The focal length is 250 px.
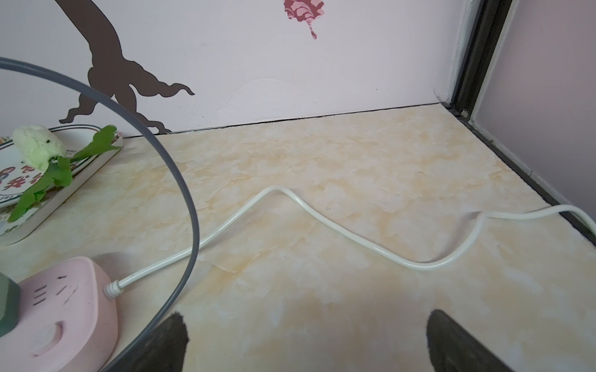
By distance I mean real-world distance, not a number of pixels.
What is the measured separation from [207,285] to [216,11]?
0.374 metres

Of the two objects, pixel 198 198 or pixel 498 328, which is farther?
pixel 198 198

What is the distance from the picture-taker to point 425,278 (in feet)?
0.649

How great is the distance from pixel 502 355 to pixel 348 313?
101 mm

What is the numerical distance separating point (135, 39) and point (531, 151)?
615mm

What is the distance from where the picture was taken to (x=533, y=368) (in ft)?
0.487

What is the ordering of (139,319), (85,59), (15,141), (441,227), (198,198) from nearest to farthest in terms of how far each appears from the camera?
(139,319) → (441,227) → (198,198) → (15,141) → (85,59)

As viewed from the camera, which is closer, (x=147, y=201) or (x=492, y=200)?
(x=492, y=200)

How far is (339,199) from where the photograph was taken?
0.906 feet

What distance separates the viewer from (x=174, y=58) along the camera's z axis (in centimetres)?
42.1

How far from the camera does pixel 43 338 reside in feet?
0.553

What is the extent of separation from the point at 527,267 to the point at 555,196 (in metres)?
0.176

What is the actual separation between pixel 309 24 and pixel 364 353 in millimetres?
421

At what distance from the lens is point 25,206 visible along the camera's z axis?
0.916 ft

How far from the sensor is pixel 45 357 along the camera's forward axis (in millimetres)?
162

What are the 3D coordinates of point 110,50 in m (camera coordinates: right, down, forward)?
(-0.304, -0.206, 0.414)

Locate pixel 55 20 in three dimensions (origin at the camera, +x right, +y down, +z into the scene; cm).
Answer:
(-37.0, -23.5, 39.0)

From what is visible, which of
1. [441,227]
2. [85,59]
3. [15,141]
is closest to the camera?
[441,227]

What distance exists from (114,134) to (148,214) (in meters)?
0.134

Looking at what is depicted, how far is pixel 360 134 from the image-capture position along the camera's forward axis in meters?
0.371

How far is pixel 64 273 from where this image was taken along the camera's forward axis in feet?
0.686

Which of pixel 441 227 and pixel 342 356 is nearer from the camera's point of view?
pixel 342 356

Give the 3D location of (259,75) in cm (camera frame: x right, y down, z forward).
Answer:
(-6.7, -18.0, 43.6)
